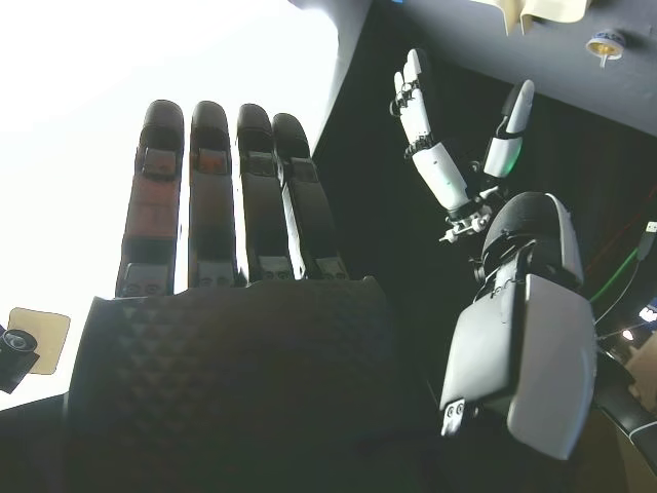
Tell me the distance from the viewpoint to the point at 584,74. Tell me briefly. Answer: 501 mm, roughly.
how far away is the point at 639,136 from the camera in this shot
Answer in a sentence. Answer: It's roughly 627 mm from the lens.
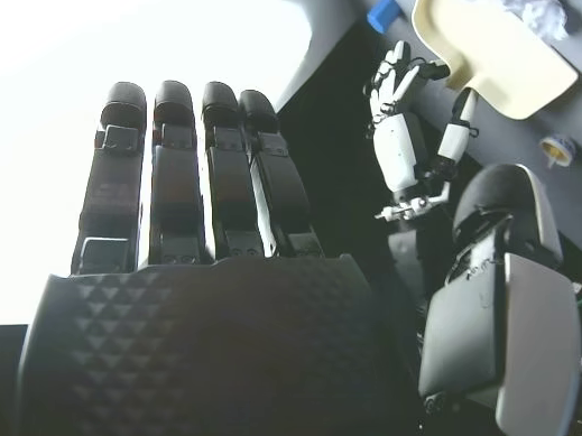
Tell me the distance from the viewpoint to the point at 174,26. Tell me briefly. Answer: 460 mm, roughly.
how far away is the point at 509,17 from the camera in this shot
Answer in a sentence. Answer: It's roughly 320 mm from the lens.
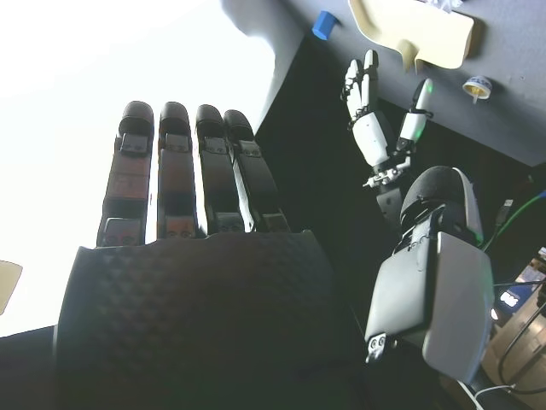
Tell me the distance from the viewpoint to the point at 360,171. Tell me briefly. Answer: 779 mm, roughly.
how far away is the point at 432,153 from the camera in this shot
Answer in a sentence. Answer: It's roughly 771 mm from the lens.
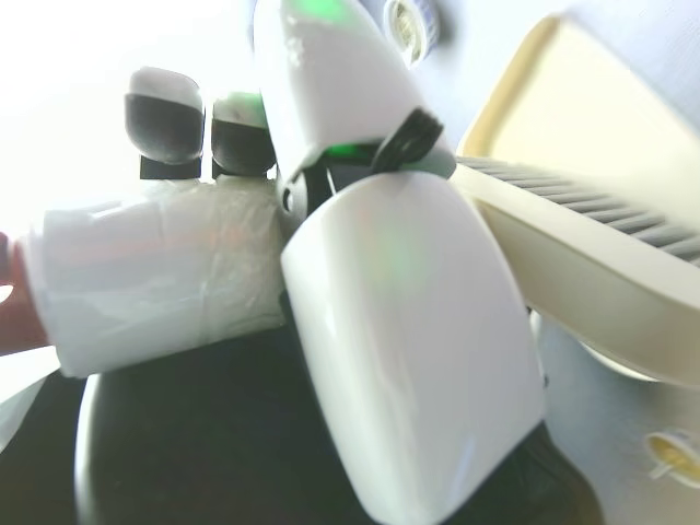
Tell me the distance from the viewpoint to the point at 522,71. Tell me briefly. Answer: 170 mm, roughly.
how far away is the point at 597,55 from the camera in this shot
Answer in a sentence. Answer: It's roughly 139 mm from the lens.
